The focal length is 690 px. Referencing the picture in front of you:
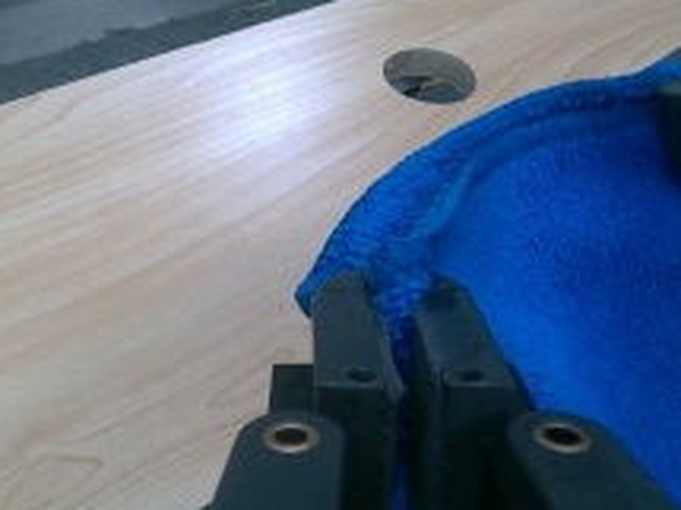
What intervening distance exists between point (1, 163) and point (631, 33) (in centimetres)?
35.4

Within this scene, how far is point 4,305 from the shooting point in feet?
0.794

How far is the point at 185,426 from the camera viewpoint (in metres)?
0.219

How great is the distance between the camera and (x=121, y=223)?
0.275m

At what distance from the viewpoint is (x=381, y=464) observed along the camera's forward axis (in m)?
0.076

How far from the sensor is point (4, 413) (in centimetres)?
21.5

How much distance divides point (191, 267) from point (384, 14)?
0.218m

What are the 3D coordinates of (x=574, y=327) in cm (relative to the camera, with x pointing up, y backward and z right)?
(-1.3, -12.5, 4.2)

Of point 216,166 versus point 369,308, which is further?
point 216,166

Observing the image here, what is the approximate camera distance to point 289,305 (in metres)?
0.257

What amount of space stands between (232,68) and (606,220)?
260 millimetres

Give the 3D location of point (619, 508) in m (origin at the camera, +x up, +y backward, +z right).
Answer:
(-0.021, -0.057, 0.023)

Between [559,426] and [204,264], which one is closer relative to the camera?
[559,426]

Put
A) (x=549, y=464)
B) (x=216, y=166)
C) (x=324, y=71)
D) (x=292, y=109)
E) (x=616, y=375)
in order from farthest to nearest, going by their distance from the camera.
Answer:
(x=324, y=71)
(x=292, y=109)
(x=216, y=166)
(x=616, y=375)
(x=549, y=464)

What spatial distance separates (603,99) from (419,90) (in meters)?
0.232

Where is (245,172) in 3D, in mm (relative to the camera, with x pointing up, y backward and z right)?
(36, -302, -42)

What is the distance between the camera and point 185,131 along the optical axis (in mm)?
317

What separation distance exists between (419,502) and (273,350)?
16.3cm

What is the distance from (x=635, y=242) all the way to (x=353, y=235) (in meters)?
0.057

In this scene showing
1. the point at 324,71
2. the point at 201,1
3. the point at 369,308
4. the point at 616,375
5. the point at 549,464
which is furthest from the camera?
the point at 201,1

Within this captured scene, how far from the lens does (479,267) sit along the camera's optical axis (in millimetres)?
119

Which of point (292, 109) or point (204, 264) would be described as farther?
point (292, 109)

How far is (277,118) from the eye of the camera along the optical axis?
1.081 ft
